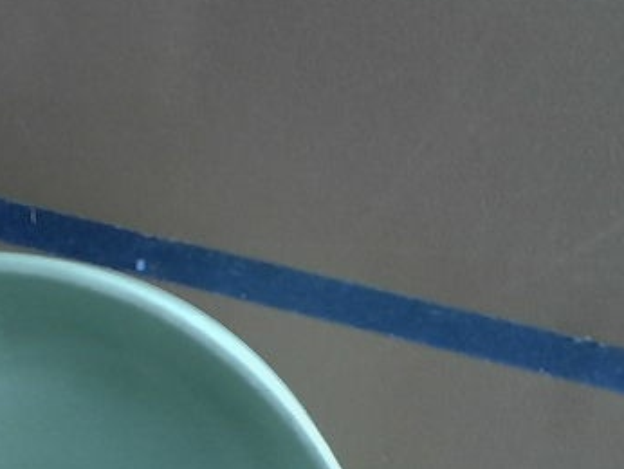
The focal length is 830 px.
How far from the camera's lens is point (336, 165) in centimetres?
18.4

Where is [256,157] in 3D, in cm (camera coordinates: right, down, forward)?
(-1.2, -1.7, 18.4)

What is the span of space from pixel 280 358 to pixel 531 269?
5.9cm

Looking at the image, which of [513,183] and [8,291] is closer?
[8,291]

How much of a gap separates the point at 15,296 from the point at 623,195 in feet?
0.417

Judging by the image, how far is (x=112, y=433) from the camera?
18.4 centimetres

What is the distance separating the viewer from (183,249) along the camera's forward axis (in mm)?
188

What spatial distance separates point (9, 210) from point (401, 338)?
0.305 ft

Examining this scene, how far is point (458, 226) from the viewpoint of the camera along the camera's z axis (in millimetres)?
185

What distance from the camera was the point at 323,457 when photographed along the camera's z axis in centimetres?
15.1

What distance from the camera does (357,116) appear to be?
182mm

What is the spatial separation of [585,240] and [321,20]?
7.5 cm

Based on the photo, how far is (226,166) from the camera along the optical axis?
7.27 inches

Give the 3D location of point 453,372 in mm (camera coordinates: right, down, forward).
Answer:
(31, 30, 189)

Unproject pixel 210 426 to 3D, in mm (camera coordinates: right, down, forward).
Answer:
(-22, 41, 180)

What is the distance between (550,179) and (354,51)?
0.051m

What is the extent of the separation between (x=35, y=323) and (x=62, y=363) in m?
0.016

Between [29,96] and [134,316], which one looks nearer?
[134,316]

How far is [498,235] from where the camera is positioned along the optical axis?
18.5 centimetres

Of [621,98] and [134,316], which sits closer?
[134,316]

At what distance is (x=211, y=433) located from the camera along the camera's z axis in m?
0.181
